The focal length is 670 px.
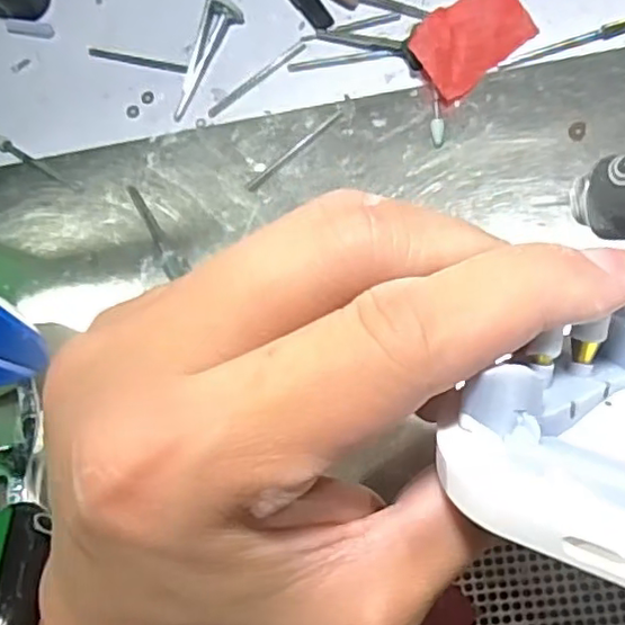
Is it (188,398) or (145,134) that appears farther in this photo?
(145,134)

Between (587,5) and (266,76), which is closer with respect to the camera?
(587,5)

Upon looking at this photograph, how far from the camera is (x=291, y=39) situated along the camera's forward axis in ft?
0.895

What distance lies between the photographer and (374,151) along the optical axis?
0.824ft

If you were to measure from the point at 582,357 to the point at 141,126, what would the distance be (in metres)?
0.208

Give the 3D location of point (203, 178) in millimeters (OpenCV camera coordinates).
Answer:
(-37, -47, 267)

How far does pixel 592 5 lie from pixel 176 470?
225mm

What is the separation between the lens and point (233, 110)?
0.273 metres

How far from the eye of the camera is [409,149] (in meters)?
0.247

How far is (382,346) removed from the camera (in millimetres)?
104

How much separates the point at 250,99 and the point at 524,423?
198mm

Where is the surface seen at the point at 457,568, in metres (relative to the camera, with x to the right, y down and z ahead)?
(0.029, 0.051, 0.124)

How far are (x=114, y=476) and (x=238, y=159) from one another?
0.601 ft

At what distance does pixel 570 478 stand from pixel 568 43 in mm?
190

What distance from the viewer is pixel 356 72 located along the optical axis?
262 mm

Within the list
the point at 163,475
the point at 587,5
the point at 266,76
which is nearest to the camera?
the point at 163,475

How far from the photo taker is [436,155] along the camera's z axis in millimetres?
243

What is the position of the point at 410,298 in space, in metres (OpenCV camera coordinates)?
(0.016, -0.002, 0.108)

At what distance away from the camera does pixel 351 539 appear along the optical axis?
0.403 ft

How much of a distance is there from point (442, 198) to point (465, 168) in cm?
1.3

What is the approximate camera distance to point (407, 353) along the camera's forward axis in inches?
4.09

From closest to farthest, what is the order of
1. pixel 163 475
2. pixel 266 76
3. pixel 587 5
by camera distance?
pixel 163 475
pixel 587 5
pixel 266 76

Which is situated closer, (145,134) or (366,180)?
(366,180)
